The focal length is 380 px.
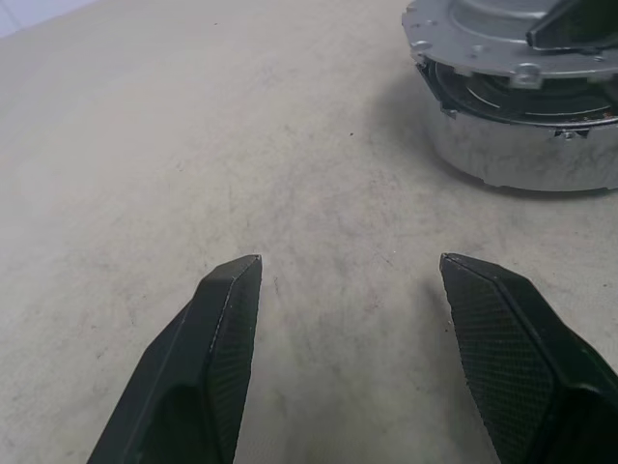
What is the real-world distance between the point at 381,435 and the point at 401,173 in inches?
3.45

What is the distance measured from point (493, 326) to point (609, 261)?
54 mm

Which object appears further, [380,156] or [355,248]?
[380,156]

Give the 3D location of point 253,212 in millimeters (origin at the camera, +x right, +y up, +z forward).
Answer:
(-20, 8, 141)

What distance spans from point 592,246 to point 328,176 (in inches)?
3.39

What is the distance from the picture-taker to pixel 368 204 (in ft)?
0.43

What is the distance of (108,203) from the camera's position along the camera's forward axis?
16.3 cm

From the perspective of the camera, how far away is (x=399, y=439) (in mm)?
84

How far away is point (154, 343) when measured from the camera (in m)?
0.07

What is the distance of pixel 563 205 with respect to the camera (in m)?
0.12

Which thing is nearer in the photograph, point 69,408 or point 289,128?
point 69,408

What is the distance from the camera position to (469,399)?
8.5cm

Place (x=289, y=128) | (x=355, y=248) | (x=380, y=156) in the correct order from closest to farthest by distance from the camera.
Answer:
(x=355, y=248), (x=380, y=156), (x=289, y=128)

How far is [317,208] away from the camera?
0.447ft

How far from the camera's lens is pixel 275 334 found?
10.7cm

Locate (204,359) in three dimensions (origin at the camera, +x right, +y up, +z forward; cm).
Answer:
(-1.7, -2.0, 6.1)

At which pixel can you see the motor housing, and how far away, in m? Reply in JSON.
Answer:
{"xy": [526, 156], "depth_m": 0.107}

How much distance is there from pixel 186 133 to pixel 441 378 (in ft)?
0.52
